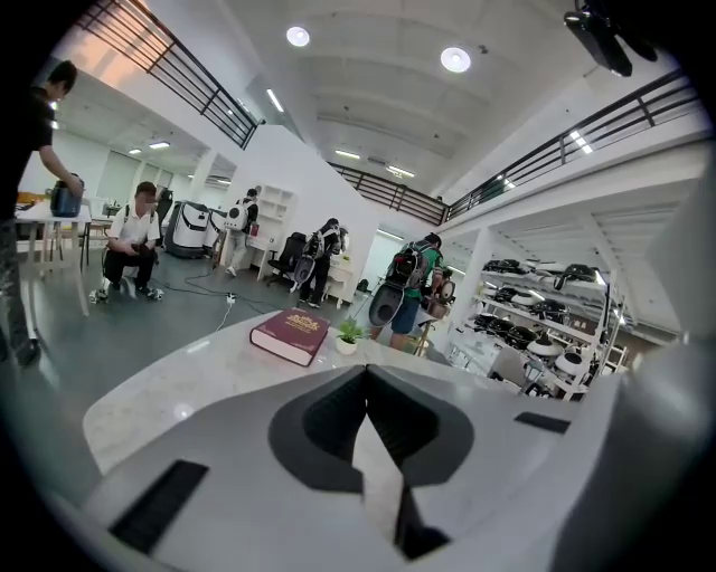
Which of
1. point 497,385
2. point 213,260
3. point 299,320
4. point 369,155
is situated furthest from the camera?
point 369,155

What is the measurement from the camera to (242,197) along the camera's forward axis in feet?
10.710

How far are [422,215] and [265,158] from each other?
183.50 inches

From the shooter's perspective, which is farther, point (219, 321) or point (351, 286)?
point (351, 286)

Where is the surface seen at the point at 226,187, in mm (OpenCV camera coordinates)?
(-5000, -3590, 4694)

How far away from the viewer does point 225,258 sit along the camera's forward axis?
2933mm

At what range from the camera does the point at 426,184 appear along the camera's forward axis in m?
7.284

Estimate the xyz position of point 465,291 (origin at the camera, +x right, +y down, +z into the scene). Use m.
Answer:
(1.758, 0.115, 2.605)

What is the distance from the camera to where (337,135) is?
226.44 inches

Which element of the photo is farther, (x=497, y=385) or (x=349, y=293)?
(x=349, y=293)

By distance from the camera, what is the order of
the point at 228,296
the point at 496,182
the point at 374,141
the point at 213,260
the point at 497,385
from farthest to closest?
the point at 374,141 → the point at 213,260 → the point at 496,182 → the point at 228,296 → the point at 497,385

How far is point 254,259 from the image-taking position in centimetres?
359.2

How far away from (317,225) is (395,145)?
5.264 metres

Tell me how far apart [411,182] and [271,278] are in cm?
784.1

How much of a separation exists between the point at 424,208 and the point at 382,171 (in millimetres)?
4151

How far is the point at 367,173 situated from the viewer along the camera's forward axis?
477.1cm

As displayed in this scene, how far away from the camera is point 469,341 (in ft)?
7.582

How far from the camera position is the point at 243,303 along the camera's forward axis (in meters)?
1.969

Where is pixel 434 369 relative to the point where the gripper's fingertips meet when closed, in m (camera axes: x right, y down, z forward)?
(0.271, 0.276, 0.472)

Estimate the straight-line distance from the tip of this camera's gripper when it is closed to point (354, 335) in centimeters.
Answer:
37.5

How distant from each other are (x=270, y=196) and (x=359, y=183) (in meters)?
2.823

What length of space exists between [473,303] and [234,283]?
404.8cm

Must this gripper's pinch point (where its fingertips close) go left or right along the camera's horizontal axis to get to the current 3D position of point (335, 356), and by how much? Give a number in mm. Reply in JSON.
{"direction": "left", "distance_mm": 85}

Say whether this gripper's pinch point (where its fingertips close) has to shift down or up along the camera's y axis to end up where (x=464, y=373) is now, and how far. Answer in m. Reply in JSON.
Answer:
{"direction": "down", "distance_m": 0.337}

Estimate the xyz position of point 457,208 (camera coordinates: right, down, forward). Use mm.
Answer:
(2758, -2225, 4307)

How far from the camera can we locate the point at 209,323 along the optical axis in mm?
1310
